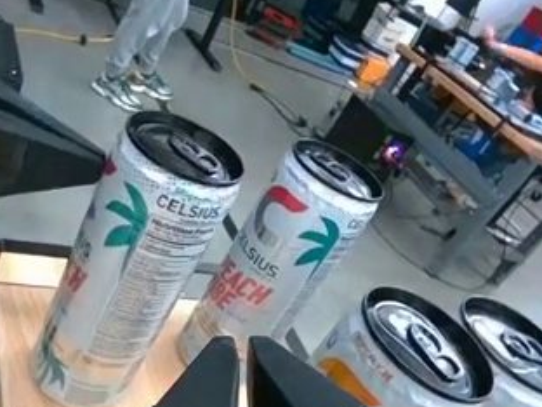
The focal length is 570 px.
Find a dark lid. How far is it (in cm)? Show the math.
Pixel: (179, 145)
Edges: (128, 120), (240, 176)
Size in the image = sqrt((240 - 128)**2 + (176 - 120)**2) = 125 px
Actual size ~ 5.3 cm
Distance = focal length * actual size / size in the image = 570 * 5.3 / 125 = 24.2 cm
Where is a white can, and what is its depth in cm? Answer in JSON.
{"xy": [535, 371], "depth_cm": 22.1}
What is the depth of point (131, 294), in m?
0.255
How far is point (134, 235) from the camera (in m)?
0.235
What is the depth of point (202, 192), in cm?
22.9
